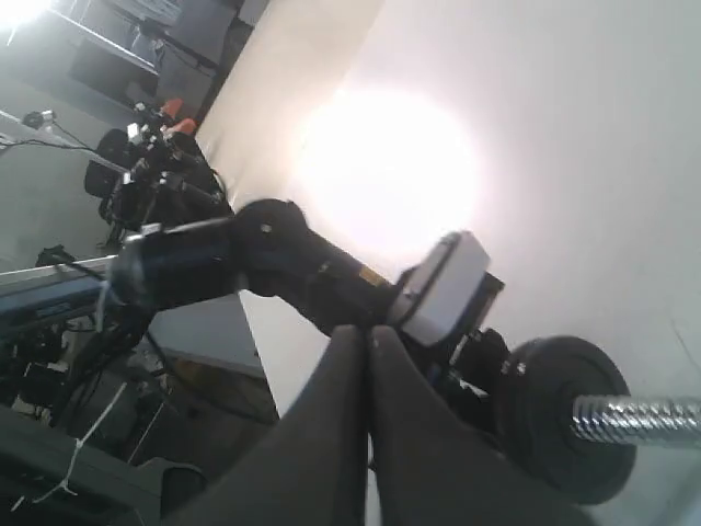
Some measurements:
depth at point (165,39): 3128 millimetres
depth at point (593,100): 489 millimetres
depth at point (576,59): 529 millimetres
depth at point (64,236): 2858 millimetres
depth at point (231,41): 3056 millimetres
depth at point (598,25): 522 millimetres
